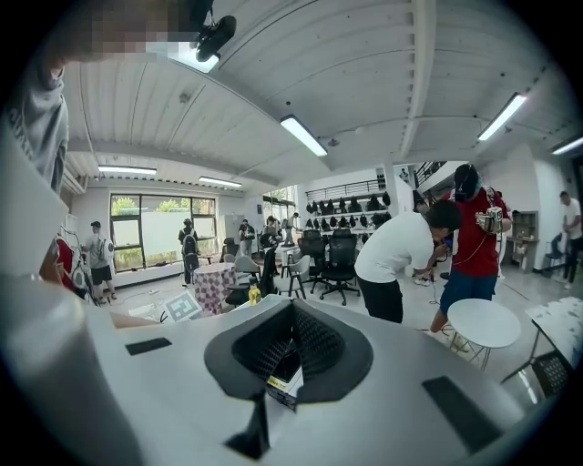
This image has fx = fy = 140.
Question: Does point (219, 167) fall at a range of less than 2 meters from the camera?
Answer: No.

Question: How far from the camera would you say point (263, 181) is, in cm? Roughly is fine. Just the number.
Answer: 406

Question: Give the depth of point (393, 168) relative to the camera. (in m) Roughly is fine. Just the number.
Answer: 2.72

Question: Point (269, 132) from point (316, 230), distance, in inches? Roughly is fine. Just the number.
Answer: 76

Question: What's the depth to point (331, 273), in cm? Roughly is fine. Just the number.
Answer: 214

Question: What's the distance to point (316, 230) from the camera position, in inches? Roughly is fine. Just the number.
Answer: 94

